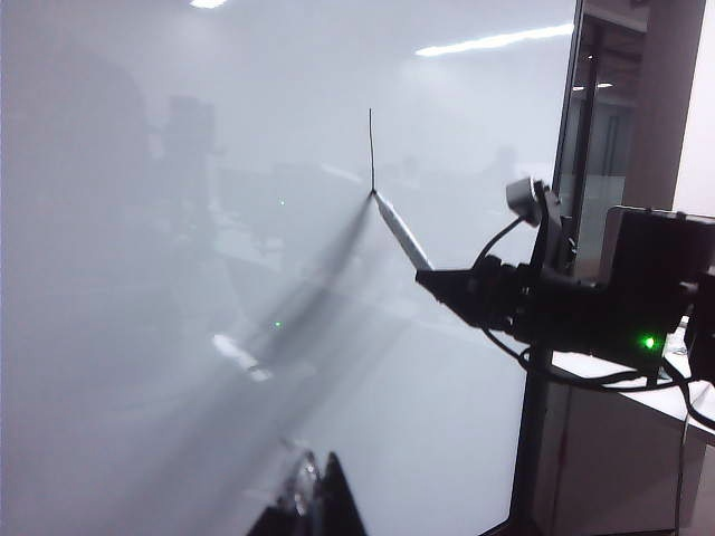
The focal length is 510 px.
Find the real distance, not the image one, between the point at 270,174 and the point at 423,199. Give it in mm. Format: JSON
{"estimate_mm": 190}
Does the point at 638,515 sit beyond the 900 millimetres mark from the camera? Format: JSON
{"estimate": true}
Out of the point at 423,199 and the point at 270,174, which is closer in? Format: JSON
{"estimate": "point at 270,174"}
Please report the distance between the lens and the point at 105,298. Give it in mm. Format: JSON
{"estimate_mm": 373}
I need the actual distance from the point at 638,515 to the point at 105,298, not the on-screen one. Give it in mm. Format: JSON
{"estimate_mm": 1855}
